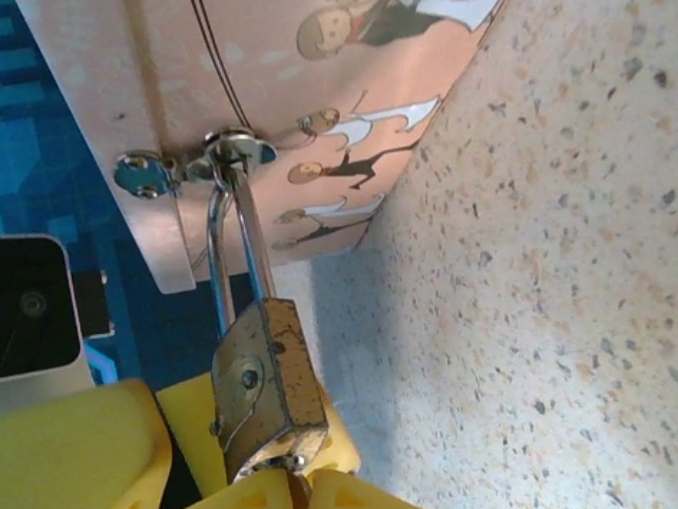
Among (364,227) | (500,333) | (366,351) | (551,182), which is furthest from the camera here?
(366,351)

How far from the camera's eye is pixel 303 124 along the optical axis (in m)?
0.141

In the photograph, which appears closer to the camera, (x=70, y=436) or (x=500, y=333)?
(x=70, y=436)

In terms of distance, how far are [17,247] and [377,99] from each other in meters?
0.112

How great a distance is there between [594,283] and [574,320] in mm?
10

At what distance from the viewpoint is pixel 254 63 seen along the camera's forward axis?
4.51 inches

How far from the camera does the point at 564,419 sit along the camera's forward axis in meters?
0.119

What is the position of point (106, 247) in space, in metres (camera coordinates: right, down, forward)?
(-0.296, -0.009, 0.696)

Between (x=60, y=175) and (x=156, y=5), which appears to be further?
(x=60, y=175)

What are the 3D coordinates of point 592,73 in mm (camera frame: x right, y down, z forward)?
(41, -29, 96)

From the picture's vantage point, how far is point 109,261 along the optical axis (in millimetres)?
696

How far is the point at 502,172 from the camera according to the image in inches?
4.97

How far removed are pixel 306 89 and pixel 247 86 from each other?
0.044 feet

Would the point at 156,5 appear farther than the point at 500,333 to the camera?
No

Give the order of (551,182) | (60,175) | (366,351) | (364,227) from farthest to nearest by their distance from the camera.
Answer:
(60,175)
(366,351)
(364,227)
(551,182)

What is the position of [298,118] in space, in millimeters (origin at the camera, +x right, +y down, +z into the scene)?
(-10, -33, 138)

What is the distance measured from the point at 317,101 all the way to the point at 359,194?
2.49 inches

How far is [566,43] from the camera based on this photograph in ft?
0.330

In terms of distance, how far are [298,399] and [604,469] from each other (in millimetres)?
66

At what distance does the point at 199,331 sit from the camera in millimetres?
719

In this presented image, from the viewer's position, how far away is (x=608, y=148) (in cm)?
9.5

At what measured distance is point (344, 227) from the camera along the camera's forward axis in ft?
0.732
